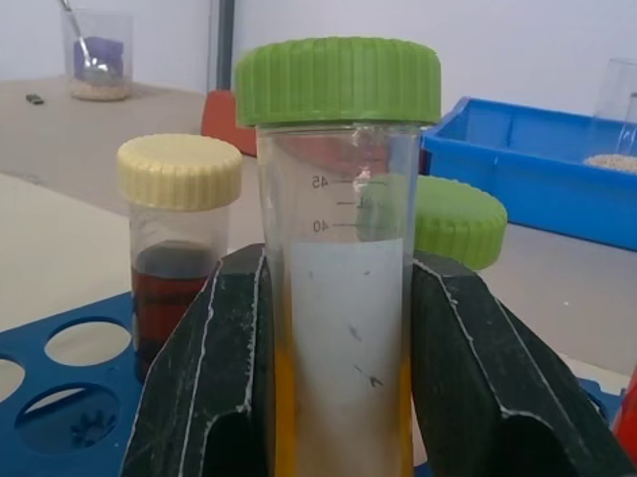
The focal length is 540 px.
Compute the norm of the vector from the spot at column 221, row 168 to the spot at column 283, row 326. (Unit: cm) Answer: 7.4 cm
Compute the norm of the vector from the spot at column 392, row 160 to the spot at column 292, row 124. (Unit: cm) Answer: 1.6 cm
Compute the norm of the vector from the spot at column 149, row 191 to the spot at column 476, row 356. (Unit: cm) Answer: 9.9 cm
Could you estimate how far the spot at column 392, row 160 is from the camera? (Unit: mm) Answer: 80 mm
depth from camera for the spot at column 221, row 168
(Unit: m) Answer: 0.147 m
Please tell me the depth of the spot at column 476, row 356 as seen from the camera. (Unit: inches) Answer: 2.6 in
